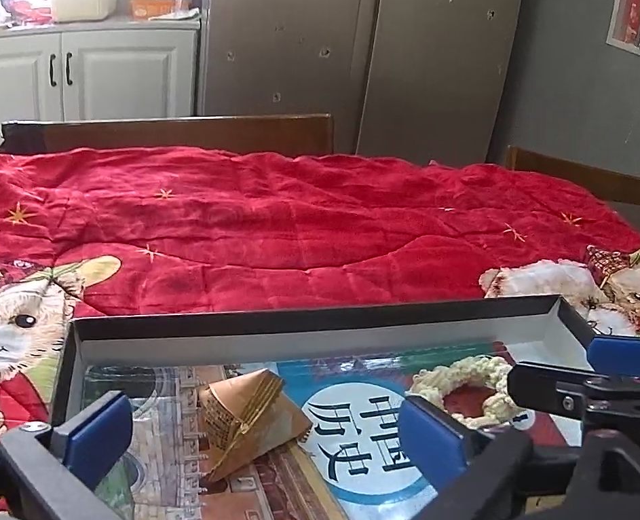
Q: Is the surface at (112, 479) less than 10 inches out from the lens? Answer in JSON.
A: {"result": true}
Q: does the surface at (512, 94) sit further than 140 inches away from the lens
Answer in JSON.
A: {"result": false}
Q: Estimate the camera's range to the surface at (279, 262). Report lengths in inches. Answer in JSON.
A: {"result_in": 15.1}
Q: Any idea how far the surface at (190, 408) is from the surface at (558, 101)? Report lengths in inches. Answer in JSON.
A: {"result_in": 56.3}
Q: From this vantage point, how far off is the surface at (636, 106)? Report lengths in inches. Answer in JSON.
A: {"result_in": 41.2}
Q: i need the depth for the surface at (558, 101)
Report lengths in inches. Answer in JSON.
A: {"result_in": 51.9}
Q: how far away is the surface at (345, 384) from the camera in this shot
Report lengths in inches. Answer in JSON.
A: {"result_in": 10.8}
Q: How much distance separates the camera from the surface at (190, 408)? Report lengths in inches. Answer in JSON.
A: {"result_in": 9.5}
